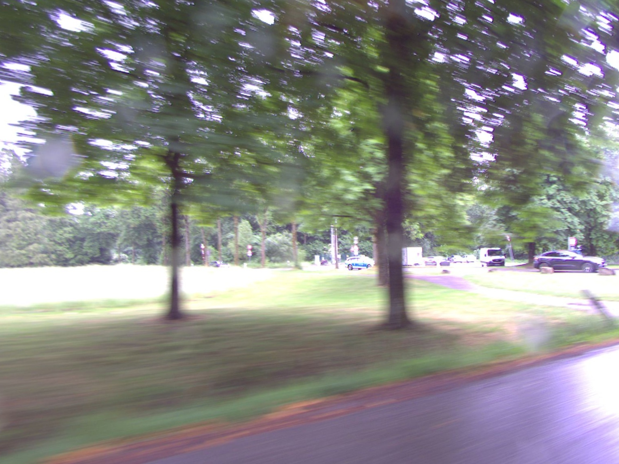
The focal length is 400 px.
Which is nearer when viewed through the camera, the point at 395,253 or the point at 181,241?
the point at 395,253

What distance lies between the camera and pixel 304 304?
42.0 ft

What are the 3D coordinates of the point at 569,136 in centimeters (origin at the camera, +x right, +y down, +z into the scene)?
(487, -171, 716)

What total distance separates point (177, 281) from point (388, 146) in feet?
20.3

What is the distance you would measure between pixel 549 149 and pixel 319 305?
24.2ft

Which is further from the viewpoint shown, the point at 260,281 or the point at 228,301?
the point at 260,281

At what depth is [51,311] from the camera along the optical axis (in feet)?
46.6

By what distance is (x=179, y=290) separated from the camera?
34.1 feet

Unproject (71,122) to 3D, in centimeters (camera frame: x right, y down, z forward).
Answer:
(-543, -241, 953)

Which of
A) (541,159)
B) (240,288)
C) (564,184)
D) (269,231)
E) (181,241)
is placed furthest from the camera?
(269,231)

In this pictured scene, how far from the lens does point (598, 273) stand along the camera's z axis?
2155cm

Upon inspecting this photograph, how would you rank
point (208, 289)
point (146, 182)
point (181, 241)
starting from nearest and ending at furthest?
point (181, 241)
point (146, 182)
point (208, 289)

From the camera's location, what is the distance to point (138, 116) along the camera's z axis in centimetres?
541

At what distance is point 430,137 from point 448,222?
12.9 feet

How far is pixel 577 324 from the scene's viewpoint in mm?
6778

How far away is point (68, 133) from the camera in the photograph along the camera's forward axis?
987 cm

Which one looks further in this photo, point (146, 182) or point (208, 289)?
point (208, 289)

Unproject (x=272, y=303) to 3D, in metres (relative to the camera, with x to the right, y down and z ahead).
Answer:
(-1.33, 2.45, 14.36)

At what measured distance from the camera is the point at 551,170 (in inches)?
333

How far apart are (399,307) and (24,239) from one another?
307ft

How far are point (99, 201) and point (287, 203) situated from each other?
20.4 feet

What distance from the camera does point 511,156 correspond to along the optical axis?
357 inches

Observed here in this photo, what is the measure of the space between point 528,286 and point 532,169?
9.28m
